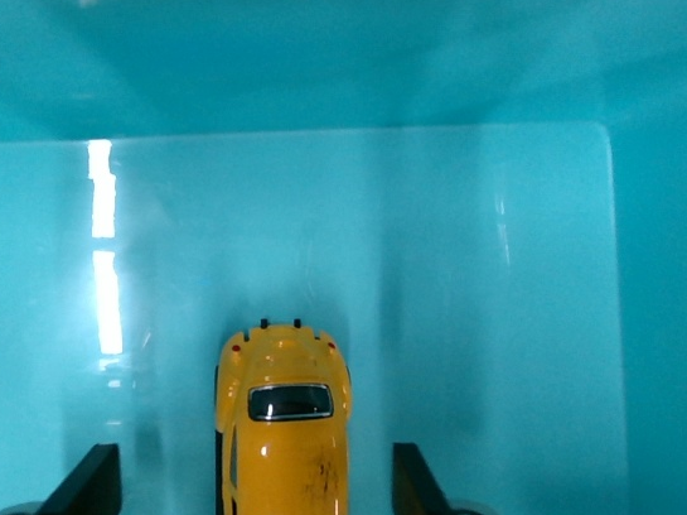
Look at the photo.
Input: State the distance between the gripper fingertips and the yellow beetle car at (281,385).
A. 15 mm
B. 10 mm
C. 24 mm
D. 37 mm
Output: D. 37 mm
